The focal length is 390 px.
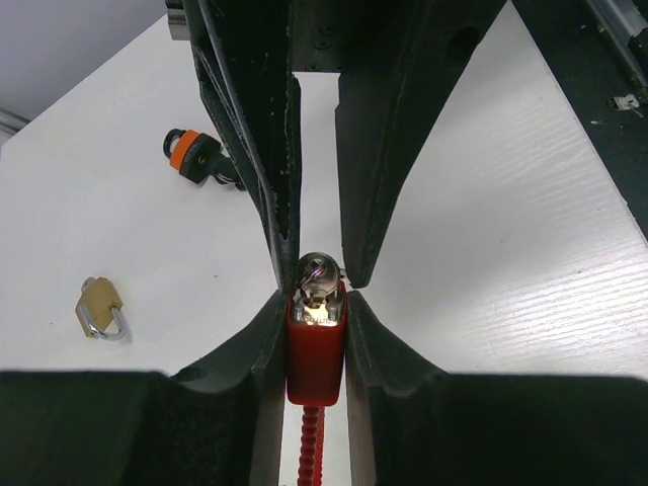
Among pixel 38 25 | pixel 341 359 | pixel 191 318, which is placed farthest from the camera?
pixel 38 25

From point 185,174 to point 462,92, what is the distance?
250 millimetres

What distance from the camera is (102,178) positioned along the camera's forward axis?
0.470 m

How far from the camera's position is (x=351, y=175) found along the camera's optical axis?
0.421ft

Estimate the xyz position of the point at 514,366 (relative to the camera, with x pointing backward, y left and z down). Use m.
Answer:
(-0.225, -0.108, 0.068)

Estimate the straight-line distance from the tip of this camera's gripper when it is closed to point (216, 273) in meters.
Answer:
0.220

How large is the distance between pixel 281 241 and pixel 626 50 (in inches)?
10.72

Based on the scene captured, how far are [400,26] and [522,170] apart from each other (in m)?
0.193

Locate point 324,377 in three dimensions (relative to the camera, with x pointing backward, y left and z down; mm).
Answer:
(-121, 1, 40)

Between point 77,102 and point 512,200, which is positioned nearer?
point 512,200

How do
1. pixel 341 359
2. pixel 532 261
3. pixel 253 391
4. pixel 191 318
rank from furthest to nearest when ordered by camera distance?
pixel 191 318 → pixel 532 261 → pixel 341 359 → pixel 253 391

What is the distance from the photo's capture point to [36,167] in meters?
0.555

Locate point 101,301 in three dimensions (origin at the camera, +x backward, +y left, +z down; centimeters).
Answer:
(-39.2, 22.5, 5.3)

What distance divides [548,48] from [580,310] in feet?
0.614

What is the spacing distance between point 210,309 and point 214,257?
0.046 m

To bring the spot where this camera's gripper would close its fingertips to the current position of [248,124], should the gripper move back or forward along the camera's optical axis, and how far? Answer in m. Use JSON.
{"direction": "back", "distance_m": 0.058}

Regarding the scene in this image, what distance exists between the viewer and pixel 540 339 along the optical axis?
0.729 ft

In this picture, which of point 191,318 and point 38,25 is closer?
point 191,318

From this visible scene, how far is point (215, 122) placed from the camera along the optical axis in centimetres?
13.7

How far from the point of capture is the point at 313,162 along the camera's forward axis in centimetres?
32.8

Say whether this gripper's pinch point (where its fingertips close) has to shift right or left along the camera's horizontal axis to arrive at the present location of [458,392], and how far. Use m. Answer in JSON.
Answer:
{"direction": "right", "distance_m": 0.016}

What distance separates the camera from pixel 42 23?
525mm

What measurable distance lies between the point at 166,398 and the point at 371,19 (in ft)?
0.379

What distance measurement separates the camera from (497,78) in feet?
0.892

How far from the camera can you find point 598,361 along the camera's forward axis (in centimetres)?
20.7

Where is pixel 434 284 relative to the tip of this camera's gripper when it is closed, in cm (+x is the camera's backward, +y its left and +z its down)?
(-10.8, -7.4, 0.5)

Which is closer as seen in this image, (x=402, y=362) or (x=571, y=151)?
(x=402, y=362)
